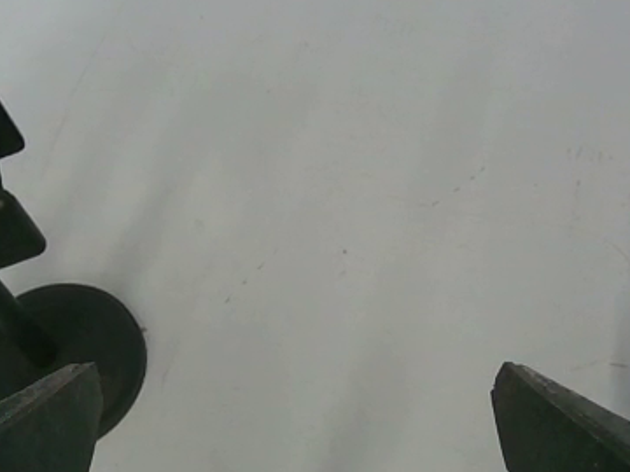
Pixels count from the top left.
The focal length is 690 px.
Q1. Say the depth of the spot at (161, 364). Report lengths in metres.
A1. Around 0.418 metres.

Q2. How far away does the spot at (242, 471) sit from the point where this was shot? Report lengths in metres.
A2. Around 0.380 metres.

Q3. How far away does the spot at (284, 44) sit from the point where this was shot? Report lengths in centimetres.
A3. Around 57.3 centimetres.

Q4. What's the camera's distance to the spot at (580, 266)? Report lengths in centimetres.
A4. Around 44.6 centimetres.

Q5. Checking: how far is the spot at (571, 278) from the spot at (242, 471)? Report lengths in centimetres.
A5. Around 24.0 centimetres.

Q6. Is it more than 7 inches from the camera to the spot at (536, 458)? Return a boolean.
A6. False

